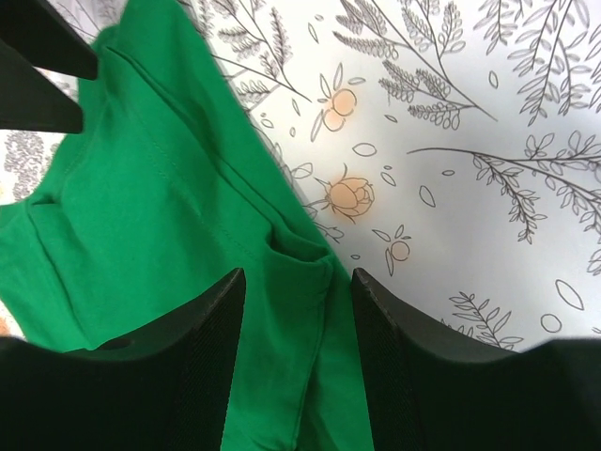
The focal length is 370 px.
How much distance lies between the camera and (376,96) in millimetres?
143

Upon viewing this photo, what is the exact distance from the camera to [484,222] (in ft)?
0.425

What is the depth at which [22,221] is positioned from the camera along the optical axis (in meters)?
0.255

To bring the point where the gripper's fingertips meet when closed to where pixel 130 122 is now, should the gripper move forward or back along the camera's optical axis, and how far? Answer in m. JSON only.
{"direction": "forward", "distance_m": 0.021}

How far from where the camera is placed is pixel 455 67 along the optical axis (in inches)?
5.08

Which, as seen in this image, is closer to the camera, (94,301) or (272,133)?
(272,133)

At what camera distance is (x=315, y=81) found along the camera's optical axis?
0.155 m

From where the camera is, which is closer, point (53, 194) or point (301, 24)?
point (301, 24)

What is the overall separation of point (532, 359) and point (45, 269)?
294mm

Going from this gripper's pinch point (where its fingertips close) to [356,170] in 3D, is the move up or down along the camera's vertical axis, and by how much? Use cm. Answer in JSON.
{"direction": "up", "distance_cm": 4.3}

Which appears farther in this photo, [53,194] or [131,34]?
[53,194]

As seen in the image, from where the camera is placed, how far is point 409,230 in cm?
14.2

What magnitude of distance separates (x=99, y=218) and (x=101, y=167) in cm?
2.6

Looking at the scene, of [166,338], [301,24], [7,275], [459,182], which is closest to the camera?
[166,338]

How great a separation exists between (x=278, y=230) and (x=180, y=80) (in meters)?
0.084

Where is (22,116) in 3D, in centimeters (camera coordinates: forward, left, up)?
(14.2, 10.9, 4.4)

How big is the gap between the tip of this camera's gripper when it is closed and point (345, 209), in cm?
3.4

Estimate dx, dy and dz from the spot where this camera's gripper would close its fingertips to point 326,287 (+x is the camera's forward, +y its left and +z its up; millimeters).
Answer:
(2, -12, -5)

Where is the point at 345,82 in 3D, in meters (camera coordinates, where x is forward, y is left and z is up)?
(0.149, -0.018, 0.060)

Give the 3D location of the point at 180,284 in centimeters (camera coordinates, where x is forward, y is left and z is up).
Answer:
(16.4, 5.3, -2.4)

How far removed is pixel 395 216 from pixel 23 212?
0.252 metres

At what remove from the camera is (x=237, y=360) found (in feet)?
0.526

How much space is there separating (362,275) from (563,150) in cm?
7.6

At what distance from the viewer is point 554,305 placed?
12.1cm

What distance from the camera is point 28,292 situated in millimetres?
269

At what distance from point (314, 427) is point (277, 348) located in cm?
3.9

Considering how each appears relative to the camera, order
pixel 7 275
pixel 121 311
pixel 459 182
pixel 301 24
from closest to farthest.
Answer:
pixel 459 182
pixel 301 24
pixel 121 311
pixel 7 275
